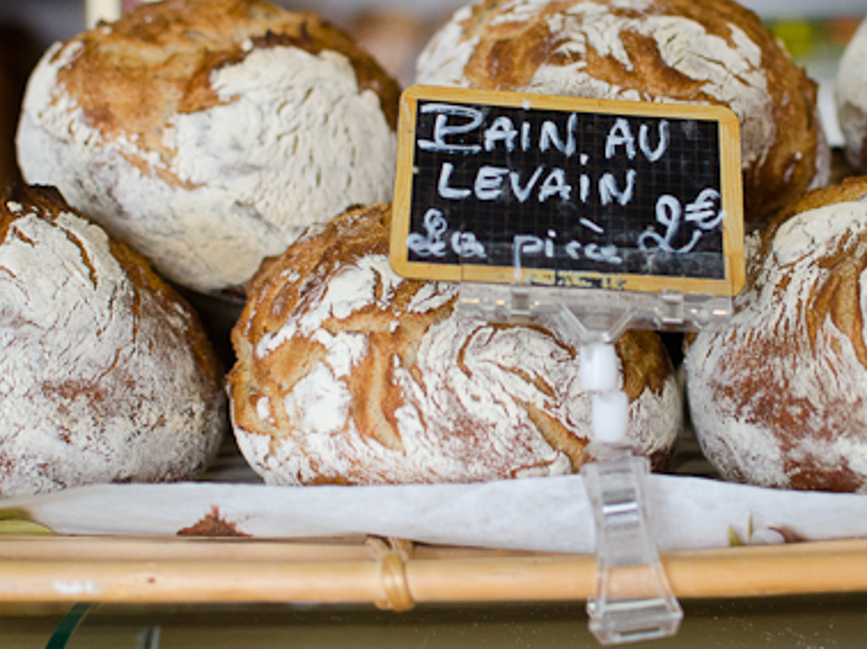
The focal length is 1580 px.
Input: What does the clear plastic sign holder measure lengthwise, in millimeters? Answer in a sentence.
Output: The longest visible dimension of the clear plastic sign holder is 111mm.
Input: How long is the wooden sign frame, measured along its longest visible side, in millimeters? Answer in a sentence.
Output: The actual length of the wooden sign frame is close to 114mm.
